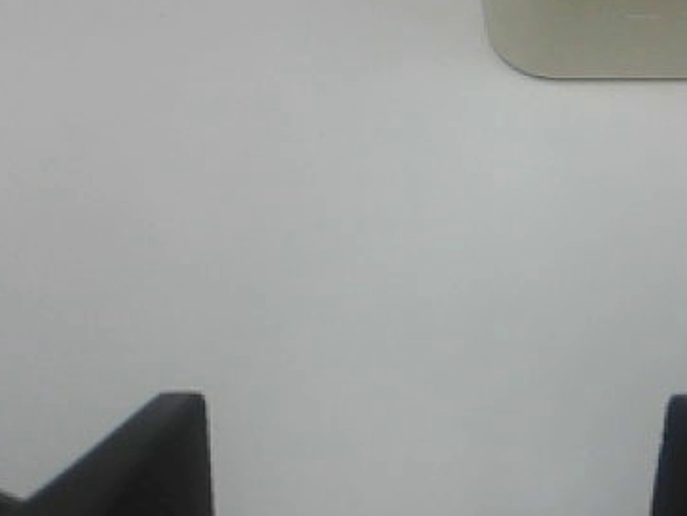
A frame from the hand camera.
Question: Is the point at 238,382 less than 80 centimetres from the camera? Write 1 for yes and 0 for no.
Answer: 1

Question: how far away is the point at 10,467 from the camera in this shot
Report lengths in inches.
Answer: 12.8 inches

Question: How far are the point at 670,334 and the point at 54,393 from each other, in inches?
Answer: 8.6 inches

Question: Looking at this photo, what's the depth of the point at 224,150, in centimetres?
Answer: 38.4 centimetres

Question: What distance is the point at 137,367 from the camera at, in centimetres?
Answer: 34.1 centimetres

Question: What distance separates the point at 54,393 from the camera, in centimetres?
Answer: 33.6 centimetres

